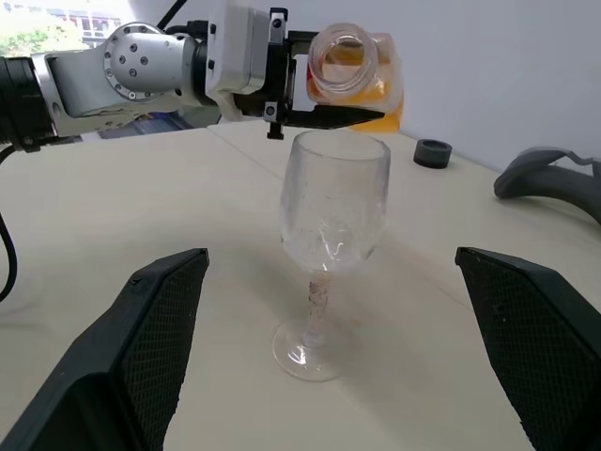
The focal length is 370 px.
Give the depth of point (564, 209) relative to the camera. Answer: 491 mm.
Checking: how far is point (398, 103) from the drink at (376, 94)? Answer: 20 mm.
